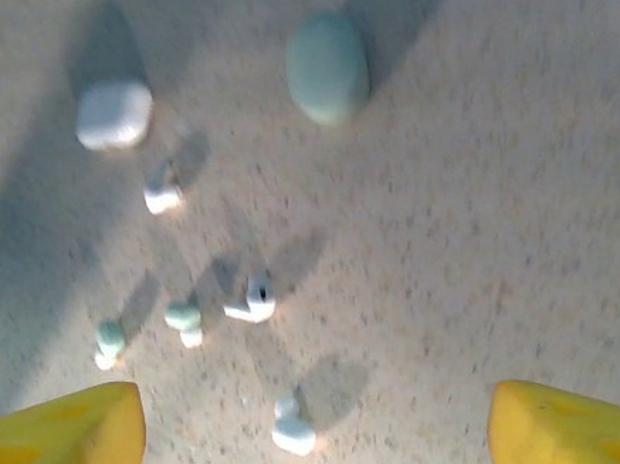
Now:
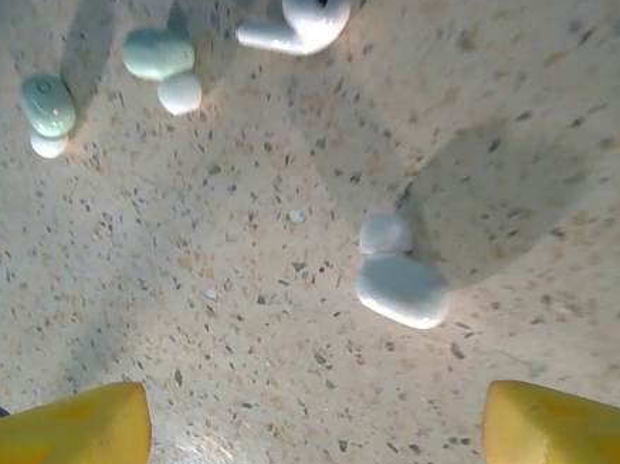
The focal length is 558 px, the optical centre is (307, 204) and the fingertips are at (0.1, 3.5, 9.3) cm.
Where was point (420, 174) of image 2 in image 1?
[303, 378]
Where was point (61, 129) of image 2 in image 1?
[114, 351]
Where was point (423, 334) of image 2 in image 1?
[304, 460]
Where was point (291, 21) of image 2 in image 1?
[250, 305]
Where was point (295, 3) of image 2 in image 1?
[252, 297]
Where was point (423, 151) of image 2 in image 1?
[305, 367]
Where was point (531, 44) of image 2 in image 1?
[347, 323]
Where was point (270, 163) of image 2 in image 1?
[234, 373]
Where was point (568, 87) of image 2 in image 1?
[360, 340]
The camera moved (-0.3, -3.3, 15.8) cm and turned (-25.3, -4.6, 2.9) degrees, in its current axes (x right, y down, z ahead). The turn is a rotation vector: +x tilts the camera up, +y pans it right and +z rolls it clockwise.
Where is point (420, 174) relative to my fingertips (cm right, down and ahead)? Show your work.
In image 1: (303, 378)
Lens distortion: small
With the camera's turn undone = (303, 378) rotated by (25.3, 4.6, -2.9) degrees = (350, 125)
Disparity in x = 350 − 420 = -70 px
Pixels from centre = 350 − 307 = 43 px
Depth = (focal length × move right − pixels from centre × move ahead) / disparity = (558 × (-0.3) − 43 × 15.8) / (-70) = (-167.4 − 679.4) / (-70) = -846.8 / (-70) = 12.1 cm
Right of the camera = (x − centre x) × depth / focal length = (420 − 307) × 12.1 / 558 = 2.5 cm
Down from the camera = (y − centre y) × depth / focal length = (174 − 204) × 12.1 / 558 = -0.7 cm
Offset = (right, down, depth) − fingertips = (2.5, -0.7, 12.1) − (0.1, 3.5, 9.3) = (2.4, -4.2, 2.8) cm
Between the fingers? no
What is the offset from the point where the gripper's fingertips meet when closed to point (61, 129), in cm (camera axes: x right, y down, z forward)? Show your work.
In image 1: (114, 351)
Lens distortion: small
With the camera's turn undone = (114, 351) rotated by (25.3, 4.6, -2.9) degrees = (168, 108)
Disparity in x = 168 − 61 = 107 px
Pixels from centre = 168 − 307 = -139 px
Depth = (focal length × move right − pixels from centre × move ahead) / disparity = (558 × (-0.3) − (-139) × 15.8) / 107 = (-167.4 − (-2196.2)) / 107 = 2028.8 / 107 = 19.0 cm
Right of the camera = (x − centre x) × depth / focal length = (61 − 307) × 19.0 / 558 = -8.4 cm
Down from the camera = (y − centre y) × depth / focal length = (129 − 204) × 19.0 / 558 = -2.6 cm
Offset = (right, down, depth) − fingertips = (-8.4, -2.6, 19.0) − (0.1, 3.5, 9.3) = (-8.5, -6.1, 9.7) cm
Between the fingers? no
